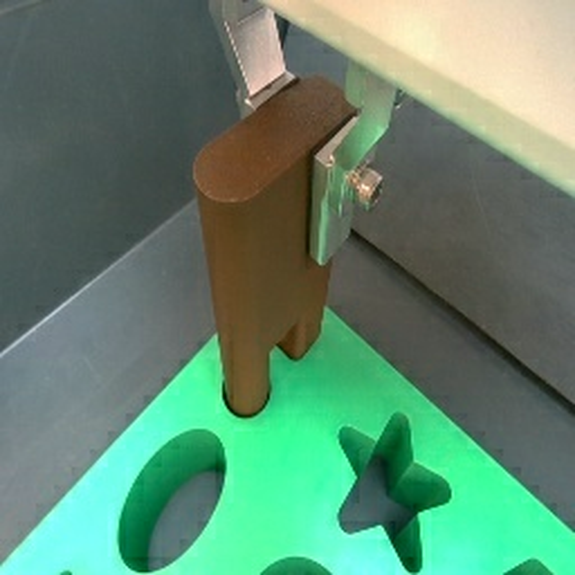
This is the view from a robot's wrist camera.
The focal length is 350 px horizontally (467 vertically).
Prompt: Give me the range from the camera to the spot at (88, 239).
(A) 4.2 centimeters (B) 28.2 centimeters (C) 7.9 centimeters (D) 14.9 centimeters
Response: (B) 28.2 centimeters

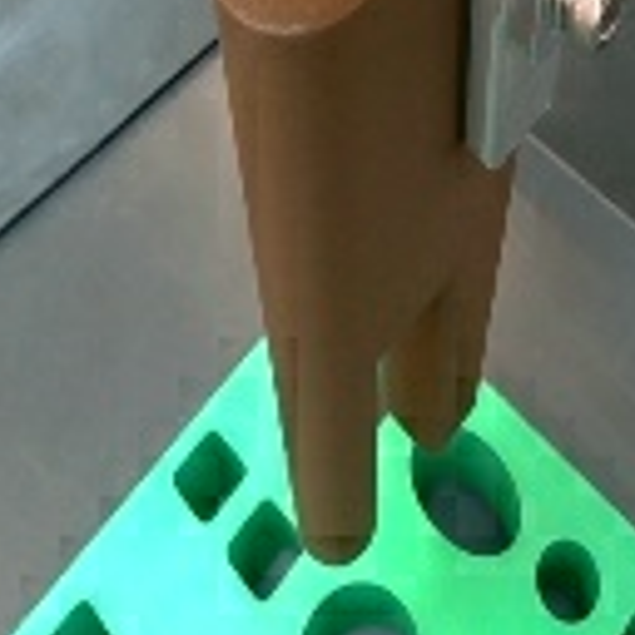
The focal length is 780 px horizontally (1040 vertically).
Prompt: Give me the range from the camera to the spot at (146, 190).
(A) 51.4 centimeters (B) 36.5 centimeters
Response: (A) 51.4 centimeters

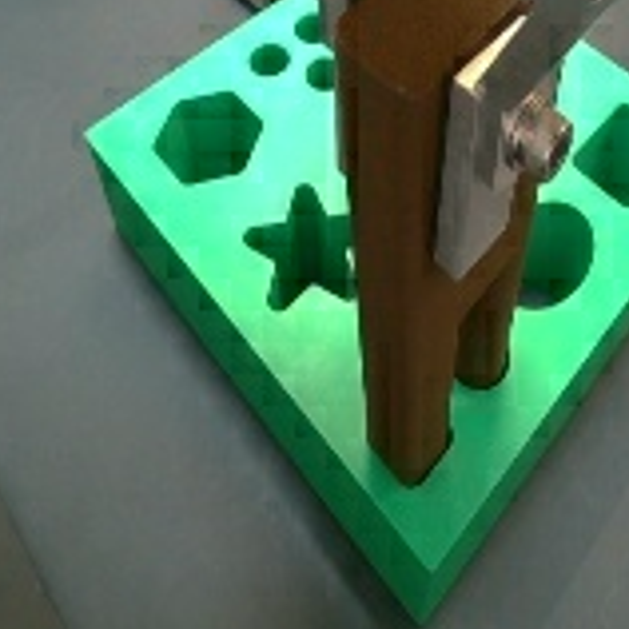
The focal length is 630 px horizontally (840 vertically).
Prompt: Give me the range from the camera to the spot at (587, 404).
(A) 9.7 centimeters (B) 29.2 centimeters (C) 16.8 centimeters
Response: (B) 29.2 centimeters

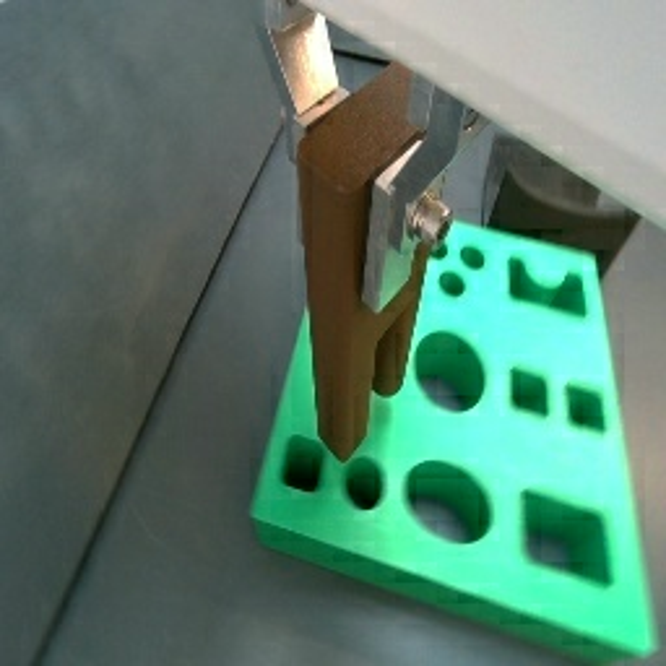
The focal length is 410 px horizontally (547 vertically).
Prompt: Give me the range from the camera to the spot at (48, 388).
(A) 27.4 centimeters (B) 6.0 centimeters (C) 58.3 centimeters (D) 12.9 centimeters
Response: (A) 27.4 centimeters

